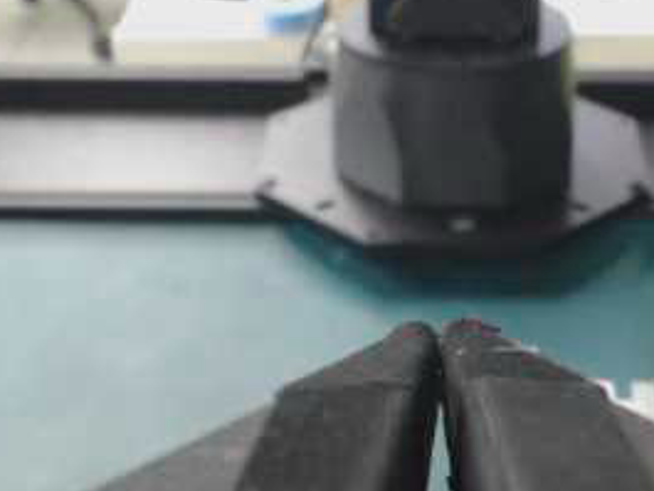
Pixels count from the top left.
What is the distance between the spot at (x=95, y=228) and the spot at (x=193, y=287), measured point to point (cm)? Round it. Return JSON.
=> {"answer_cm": 9}
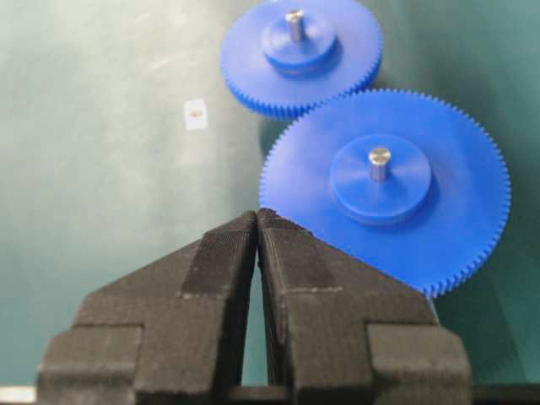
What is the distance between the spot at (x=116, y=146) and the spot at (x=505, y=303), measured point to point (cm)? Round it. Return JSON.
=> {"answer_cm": 32}
